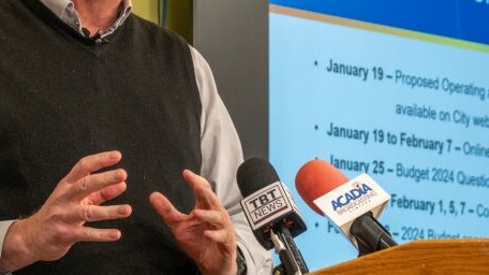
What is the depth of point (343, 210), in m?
2.446
